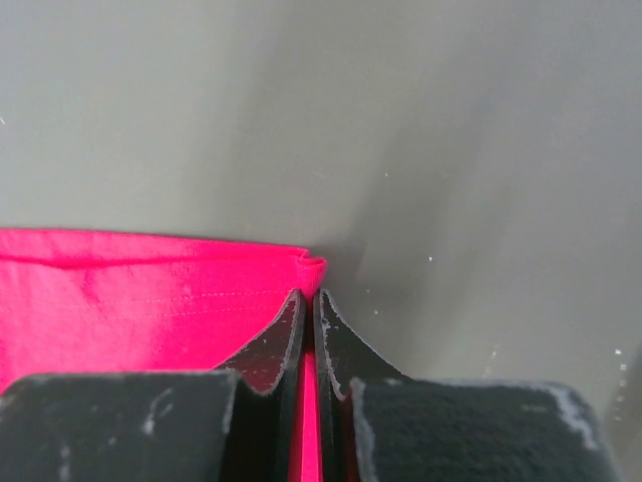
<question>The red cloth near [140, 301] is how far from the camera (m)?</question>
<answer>0.157 m.</answer>
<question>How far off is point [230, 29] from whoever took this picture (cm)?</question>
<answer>14.0 cm.</answer>
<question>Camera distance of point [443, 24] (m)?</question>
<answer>0.133 m.</answer>
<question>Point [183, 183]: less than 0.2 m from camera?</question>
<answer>Yes.</answer>
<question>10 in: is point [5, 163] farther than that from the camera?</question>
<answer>No.</answer>
